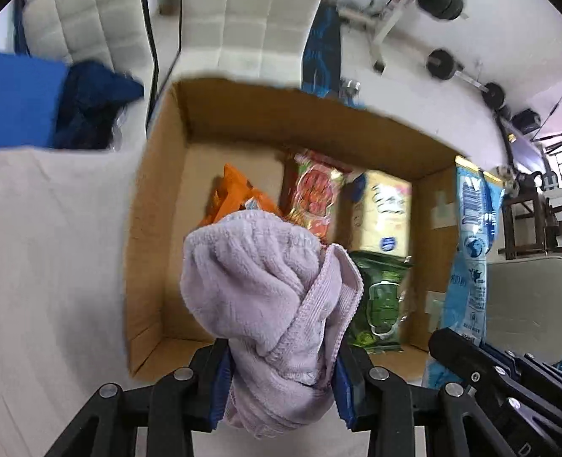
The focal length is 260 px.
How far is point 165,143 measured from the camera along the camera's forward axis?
0.20m

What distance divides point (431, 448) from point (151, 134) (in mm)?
232

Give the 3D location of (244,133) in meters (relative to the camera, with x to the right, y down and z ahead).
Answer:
(-0.040, -0.109, 0.279)

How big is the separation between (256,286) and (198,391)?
39 mm

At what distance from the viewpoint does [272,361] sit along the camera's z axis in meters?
0.08

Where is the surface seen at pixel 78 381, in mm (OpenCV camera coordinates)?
(-252, 179, 200)

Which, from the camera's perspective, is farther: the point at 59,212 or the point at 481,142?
the point at 481,142

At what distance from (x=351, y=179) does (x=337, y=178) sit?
3.1 centimetres

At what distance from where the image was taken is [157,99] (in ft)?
2.02

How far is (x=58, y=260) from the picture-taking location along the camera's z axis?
0.728 ft

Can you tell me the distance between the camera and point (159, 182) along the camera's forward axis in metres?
0.20

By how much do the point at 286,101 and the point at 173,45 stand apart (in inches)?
29.11

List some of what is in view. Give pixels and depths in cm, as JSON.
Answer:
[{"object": "lilac towel", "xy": [273, 303], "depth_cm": 8.3}, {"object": "cardboard box", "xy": [151, 240], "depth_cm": 19.8}]

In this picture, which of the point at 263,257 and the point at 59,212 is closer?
the point at 263,257

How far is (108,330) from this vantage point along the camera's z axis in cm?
22.6

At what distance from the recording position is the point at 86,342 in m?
0.21

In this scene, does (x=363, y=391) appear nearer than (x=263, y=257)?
Yes

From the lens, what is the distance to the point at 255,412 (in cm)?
8.6
